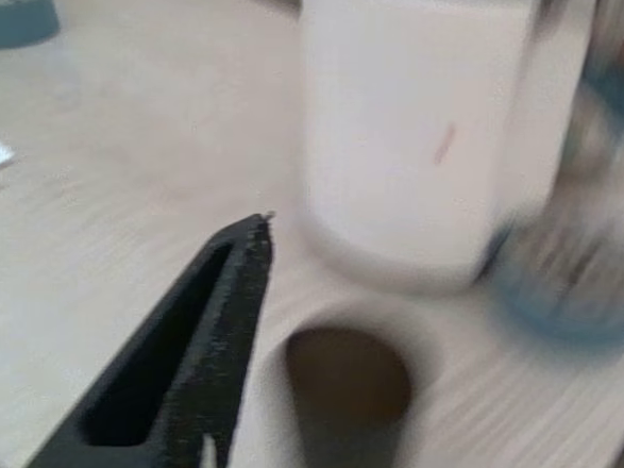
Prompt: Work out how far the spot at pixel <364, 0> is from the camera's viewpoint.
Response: about 46.5cm

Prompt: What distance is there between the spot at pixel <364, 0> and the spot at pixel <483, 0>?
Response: about 8.1cm

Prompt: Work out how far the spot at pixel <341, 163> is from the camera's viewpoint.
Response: about 54.6cm

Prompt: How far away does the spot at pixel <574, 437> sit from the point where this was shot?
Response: about 44.3cm

